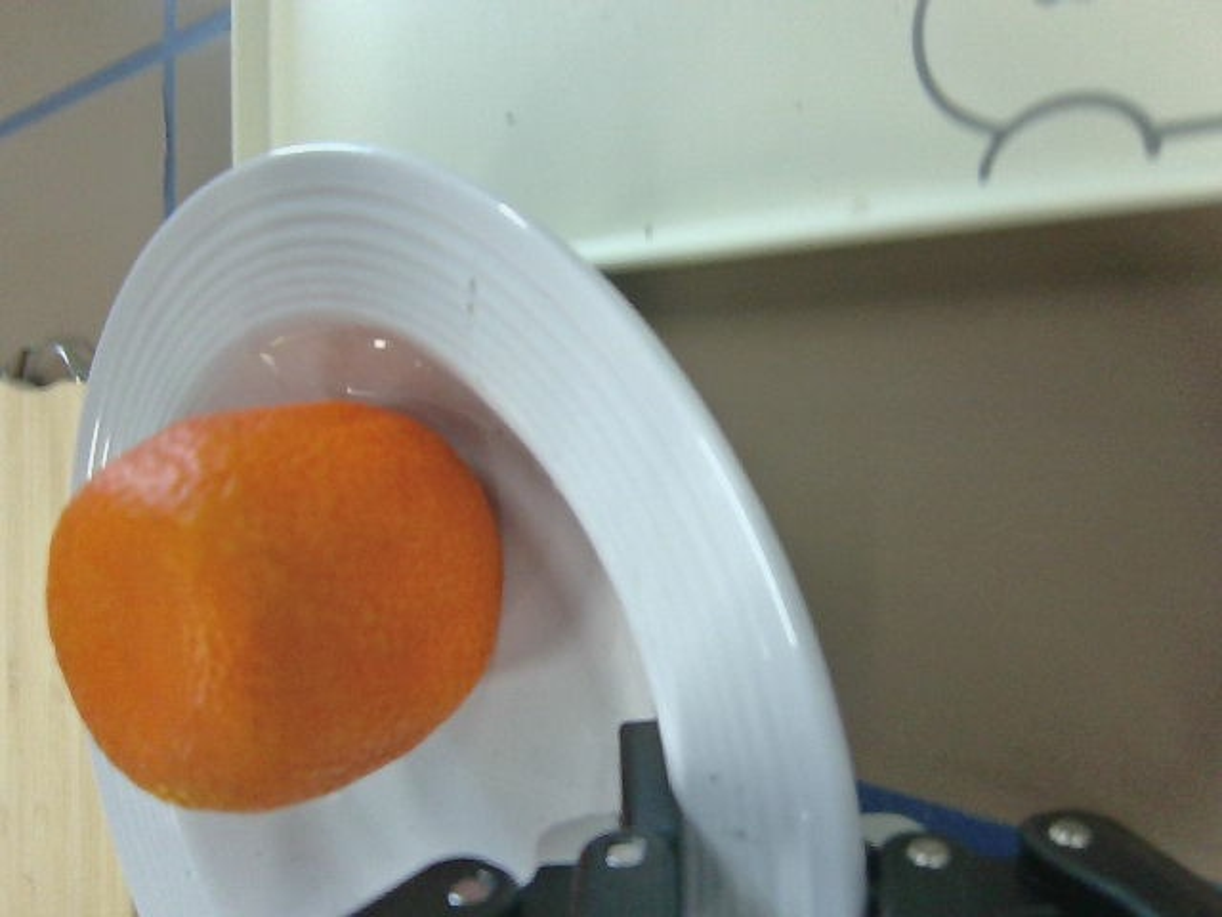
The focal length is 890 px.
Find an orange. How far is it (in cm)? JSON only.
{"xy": [273, 577], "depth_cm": 14.9}
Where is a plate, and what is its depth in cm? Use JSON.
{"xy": [329, 272], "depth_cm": 15.6}
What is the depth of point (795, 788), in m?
0.113
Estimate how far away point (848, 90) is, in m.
0.197
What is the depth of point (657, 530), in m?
0.123
